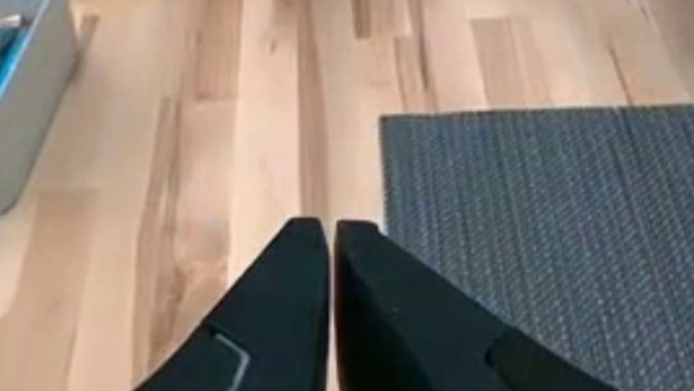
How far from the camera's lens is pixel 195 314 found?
19.48 inches

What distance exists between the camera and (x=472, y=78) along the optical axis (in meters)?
0.605

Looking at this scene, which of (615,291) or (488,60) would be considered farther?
(488,60)

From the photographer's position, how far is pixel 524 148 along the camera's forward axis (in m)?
0.564

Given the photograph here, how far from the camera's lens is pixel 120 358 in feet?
1.573

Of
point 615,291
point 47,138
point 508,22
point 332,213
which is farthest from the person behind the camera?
point 508,22

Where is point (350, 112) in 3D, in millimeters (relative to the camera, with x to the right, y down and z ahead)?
(1, -58, 587)

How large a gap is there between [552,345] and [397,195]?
0.425 ft

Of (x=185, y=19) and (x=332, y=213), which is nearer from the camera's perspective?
(x=332, y=213)

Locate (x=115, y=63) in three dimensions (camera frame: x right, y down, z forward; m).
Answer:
(-0.178, -0.101, 0.624)

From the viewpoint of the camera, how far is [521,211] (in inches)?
21.09

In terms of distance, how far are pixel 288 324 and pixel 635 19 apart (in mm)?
616

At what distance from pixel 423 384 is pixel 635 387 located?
0.432 meters

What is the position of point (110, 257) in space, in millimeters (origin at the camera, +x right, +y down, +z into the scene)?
(-149, 39, 519)

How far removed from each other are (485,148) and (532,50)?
0.102 meters

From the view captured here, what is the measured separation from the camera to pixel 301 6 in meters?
0.657

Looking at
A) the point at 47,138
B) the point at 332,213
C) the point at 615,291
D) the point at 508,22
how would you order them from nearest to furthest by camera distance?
the point at 615,291, the point at 332,213, the point at 47,138, the point at 508,22

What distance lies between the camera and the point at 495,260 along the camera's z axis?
0.514 m

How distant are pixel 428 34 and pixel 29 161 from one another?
11.97 inches

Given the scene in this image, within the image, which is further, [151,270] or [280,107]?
[280,107]

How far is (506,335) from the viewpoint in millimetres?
77

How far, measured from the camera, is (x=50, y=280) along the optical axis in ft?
1.670

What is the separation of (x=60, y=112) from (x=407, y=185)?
25.6 cm
